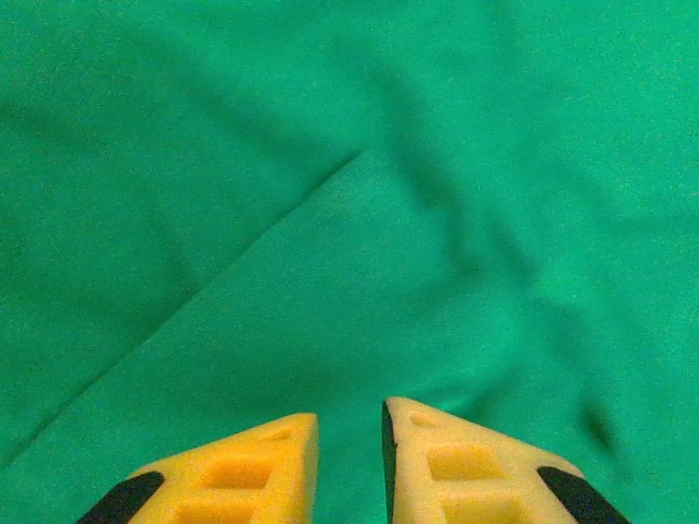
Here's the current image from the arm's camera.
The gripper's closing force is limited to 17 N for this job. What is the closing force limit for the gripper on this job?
The closing force limit is 17 N.
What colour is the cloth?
The cloth is green.
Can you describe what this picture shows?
A wrinkled piece of green fabric fills the view, with two yellow-orange gripper fingers reaching in from the bottom edge.
Relative to my fingertips, how far to the side is the point at pixel <437, 218>? Use a full sentence.
To line the gripper up with the point at pixel <437, 218>, it needs to move 1.0 inches right.
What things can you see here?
I can see a green cloth and two gripper fingers with dark parts on them.
What is the distance between the camera and the point at pixel <437, 218>? Use a full sentence.
The distance from the camera to the point at pixel <437, 218> comes out to 5.1 inches.
